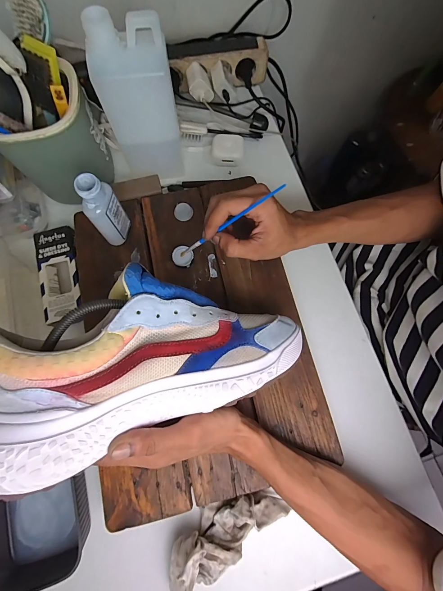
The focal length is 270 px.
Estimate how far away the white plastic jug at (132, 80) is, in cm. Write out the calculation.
Edge pixels: (131, 11), (160, 177)
Physical size ≈ 22.9 cm
Size in the image = √((160 - 131)² + (177 - 11)²) = 169 px
Distance = focal length × physical size / size in the image = 270 × 22.9 / 169 = 36.6 cm
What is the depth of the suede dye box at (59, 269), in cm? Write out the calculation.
Edge pixels: (45, 230), (57, 322)
Physical size ≈ 13.4 cm
Size in the image = √((57 - 45)² + (322 - 230)²) = 93 px
Distance = focal length × physical size / size in the image = 270 × 13.4 / 93 = 38.9 cm
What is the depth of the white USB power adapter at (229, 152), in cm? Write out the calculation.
Edge pixels: (210, 150), (243, 150)
Physical size ≈ 5.6 cm
Size in the image = 243 - 210 = 33 px
Distance = focal length × physical size / size in the image = 270 × 5.6 / 33 = 45.8 cm
